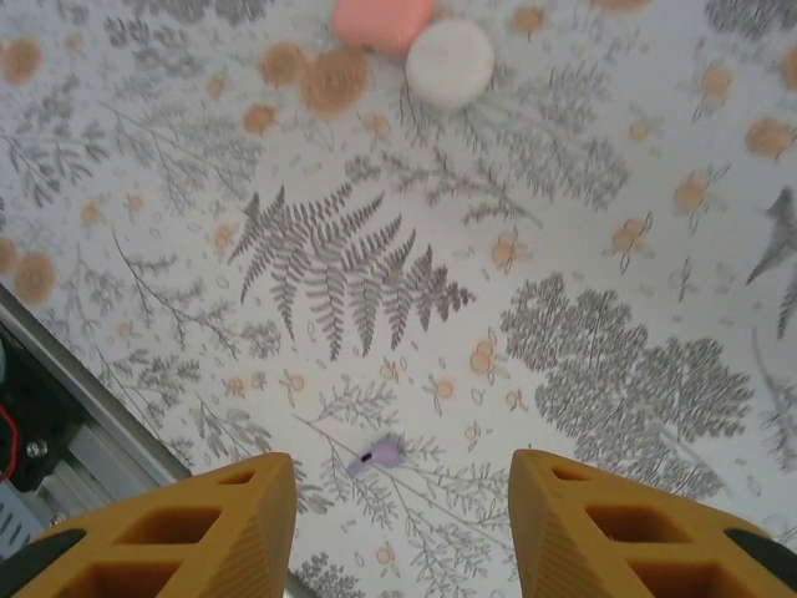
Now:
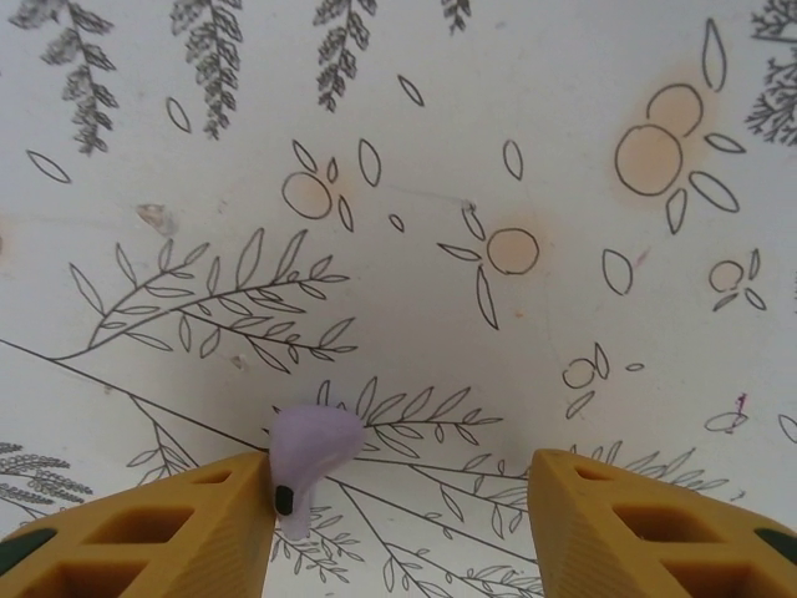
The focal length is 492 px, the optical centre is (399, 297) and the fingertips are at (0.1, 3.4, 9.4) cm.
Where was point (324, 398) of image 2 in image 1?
[387, 440]
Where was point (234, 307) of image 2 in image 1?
[363, 406]
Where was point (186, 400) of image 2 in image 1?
[344, 439]
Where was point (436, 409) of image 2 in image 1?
[423, 446]
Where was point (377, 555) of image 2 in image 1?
[403, 514]
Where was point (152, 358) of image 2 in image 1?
[336, 423]
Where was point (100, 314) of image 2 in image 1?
[324, 407]
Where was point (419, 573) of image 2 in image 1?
[419, 526]
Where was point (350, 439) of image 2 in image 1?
[395, 457]
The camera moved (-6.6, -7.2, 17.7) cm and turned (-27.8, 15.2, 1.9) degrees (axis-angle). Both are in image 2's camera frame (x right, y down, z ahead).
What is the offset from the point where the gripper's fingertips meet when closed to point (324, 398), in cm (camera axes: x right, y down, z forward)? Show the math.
Same point in image 1: (387, 440)
Lens distortion: small
Without the rotation = (387, 440) rotated by (27.8, -15.2, -1.9) degrees = (252, 198)
Parallax in y = 198 - 398 = -200 px
Pixels from centre = 198 - 297 = -99 px
Depth = (focal length * move down - pixels from centre * move ahead) / parallax = (492 * (-7.2) - (-99) * 17.7) / (-200) = (-3542.4 - (-1752.3)) / (-200) = -1790.1 / (-200) = 9.0 cm
Right of the camera = (x - centre x) * depth / focal length = (324 - 399) * 9.0 / 492 = -1.4 cm
Down from the camera = (y - centre y) * depth / focal length = (398 - 297) * 9.0 / 492 = 1.8 cm
From the fingertips = (right, down, depth) - fingertips = (-1.4, 1.8, 9.0) - (0.1, 3.4, 9.4) = (-1.5, -1.6, -0.4) cm
Would the fingertips close on that exact spot? maybe
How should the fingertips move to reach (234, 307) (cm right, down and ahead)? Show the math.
Same point in image 1: (363, 406)
Lens distortion: small
Without the rotation = (363, 406) rotated by (27.8, -15.2, -1.9) degrees = (222, 164)
Parallax in y = 164 - 307 = -143 px
Pixels from centre = 164 - 297 = -133 px
Depth = (focal length * move down - pixels from centre * move ahead) / parallax = (492 * (-7.2) - (-133) * 17.7) / (-143) = (-3542.4 - (-2354.1)) / (-143) = -1188.3 / (-143) = 8.3 cm
Right of the camera = (x - centre x) * depth / focal length = (234 - 399) * 8.3 / 492 = -2.8 cm
Down from the camera = (y - centre y) * depth / focal length = (307 - 297) * 8.3 / 492 = 0.2 cm
From the fingertips = (right, down, depth) - fingertips = (-2.8, 0.2, 8.3) - (0.1, 3.4, 9.4) = (-2.9, -3.2, -1.1) cm
Would the fingertips close on that exact spot? no
